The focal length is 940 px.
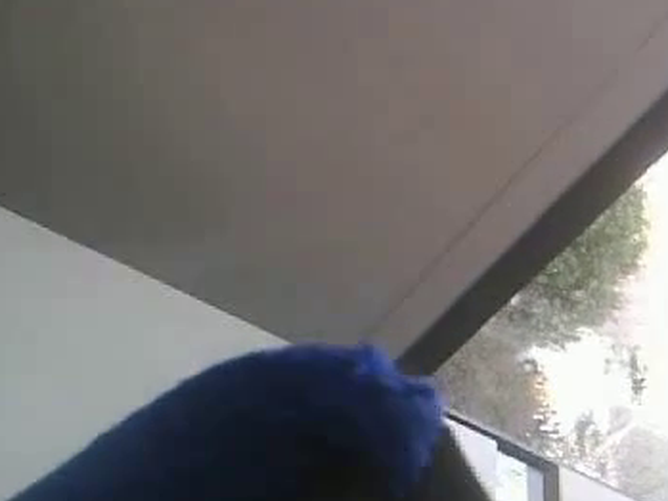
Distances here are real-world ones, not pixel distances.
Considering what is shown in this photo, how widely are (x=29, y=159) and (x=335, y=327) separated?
0.435 metres

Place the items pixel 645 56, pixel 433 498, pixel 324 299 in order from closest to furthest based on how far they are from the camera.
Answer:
pixel 433 498 → pixel 645 56 → pixel 324 299

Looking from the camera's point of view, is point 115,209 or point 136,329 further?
point 115,209

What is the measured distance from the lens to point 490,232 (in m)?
1.152

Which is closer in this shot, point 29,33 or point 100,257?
point 100,257

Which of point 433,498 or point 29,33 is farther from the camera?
point 29,33

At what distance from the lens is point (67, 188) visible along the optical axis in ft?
3.635

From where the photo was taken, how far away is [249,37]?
0.967 metres

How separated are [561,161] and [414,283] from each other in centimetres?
25.5

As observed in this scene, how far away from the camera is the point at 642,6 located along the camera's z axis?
0.923 m

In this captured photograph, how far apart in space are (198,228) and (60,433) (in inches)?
21.17

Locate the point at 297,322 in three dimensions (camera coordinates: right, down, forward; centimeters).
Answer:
(-4.8, 9.5, 124.6)

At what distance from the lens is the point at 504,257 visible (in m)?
1.168

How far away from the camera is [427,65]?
98.2 centimetres

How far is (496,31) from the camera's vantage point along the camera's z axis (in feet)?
3.112

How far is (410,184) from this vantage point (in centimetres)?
109.7

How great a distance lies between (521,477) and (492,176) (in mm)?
388

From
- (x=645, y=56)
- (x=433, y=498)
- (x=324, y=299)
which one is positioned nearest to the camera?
(x=433, y=498)

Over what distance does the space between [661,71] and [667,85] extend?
1.8 centimetres

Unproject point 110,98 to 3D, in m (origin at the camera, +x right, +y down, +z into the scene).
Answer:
(-0.238, -0.163, 1.024)

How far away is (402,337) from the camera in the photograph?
1278 mm

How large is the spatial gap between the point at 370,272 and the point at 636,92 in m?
0.391

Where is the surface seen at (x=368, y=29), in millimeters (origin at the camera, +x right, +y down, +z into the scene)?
(35, -224, 954)
